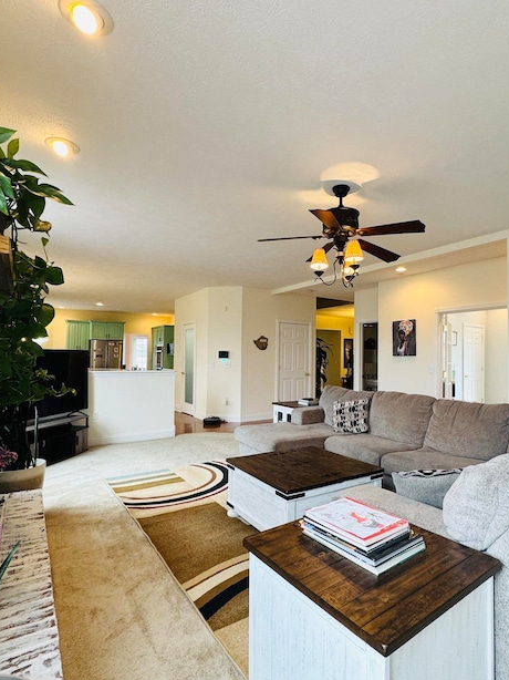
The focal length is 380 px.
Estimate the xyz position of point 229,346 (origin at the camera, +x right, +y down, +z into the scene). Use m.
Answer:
(-0.43, 0.13, 7.59)

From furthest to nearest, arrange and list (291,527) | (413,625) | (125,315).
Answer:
1. (125,315)
2. (291,527)
3. (413,625)

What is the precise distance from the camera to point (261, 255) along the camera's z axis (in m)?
5.17

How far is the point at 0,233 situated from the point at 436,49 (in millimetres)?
2026

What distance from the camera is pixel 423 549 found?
1.19m

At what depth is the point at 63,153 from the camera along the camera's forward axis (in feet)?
9.05

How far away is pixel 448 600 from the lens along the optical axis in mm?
952

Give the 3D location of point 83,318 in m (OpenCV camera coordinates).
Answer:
(-5.06, -0.62, 12.26)

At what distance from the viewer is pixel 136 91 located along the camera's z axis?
2.06 m

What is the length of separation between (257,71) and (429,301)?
466 centimetres

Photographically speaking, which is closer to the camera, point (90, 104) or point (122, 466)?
point (90, 104)

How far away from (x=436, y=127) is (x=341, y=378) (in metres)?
9.33

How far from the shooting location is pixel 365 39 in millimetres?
1590

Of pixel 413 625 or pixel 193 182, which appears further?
pixel 193 182

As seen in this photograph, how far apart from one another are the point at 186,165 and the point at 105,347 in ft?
33.2

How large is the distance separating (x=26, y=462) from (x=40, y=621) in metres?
1.79

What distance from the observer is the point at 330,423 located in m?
4.35

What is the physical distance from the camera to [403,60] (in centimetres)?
169

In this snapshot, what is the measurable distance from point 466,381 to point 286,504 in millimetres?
5291

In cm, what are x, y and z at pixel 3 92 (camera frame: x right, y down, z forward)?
(-127, -127, 216)

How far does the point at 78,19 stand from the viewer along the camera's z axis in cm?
160

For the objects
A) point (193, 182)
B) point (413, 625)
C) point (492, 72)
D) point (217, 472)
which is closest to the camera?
point (413, 625)

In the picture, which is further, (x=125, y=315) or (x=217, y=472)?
(x=125, y=315)
